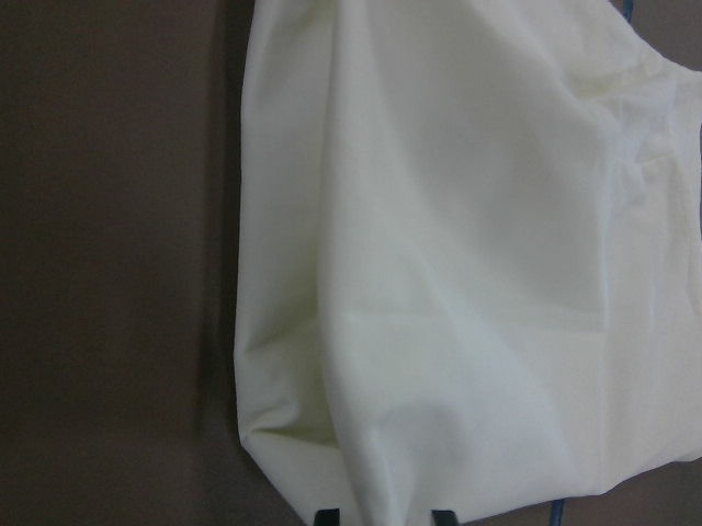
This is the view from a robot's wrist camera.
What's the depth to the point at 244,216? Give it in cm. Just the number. 19.0
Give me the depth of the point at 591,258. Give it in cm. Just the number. 26.6
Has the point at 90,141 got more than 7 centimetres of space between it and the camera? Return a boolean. True
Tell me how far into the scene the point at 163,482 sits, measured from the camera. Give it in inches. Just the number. 7.3
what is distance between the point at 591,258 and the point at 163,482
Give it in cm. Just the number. 22.5
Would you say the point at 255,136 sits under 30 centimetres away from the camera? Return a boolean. True
